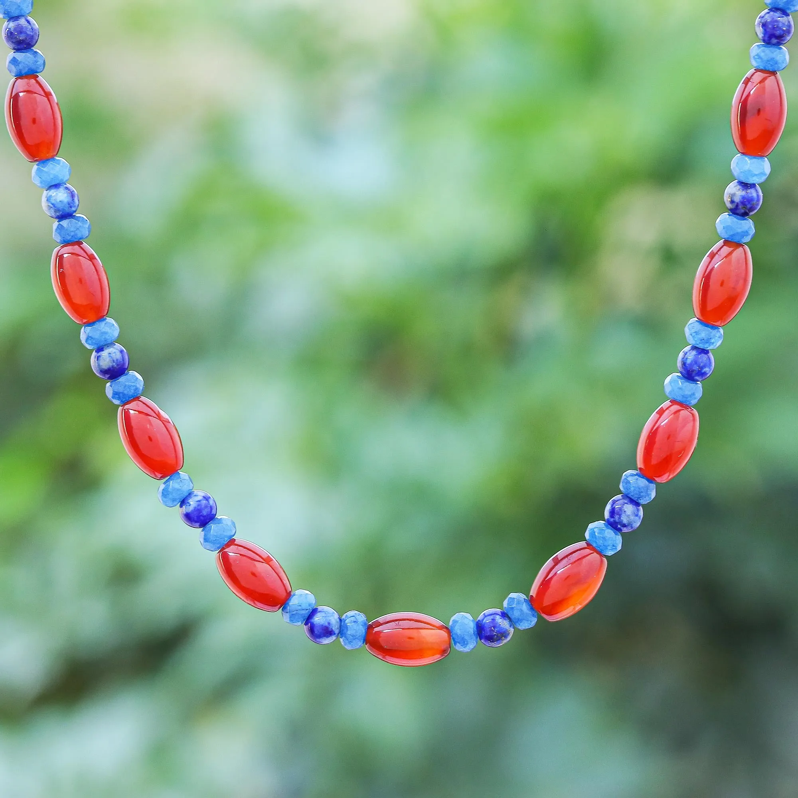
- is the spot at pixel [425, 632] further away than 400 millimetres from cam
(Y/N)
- N.
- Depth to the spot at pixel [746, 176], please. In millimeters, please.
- 242 millimetres or so.
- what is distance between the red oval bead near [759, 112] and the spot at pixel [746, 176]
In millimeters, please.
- Looks like 11 millimetres.
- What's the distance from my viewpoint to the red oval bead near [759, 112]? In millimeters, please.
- Approximately 238 millimetres.
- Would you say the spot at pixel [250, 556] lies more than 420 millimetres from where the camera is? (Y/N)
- N.
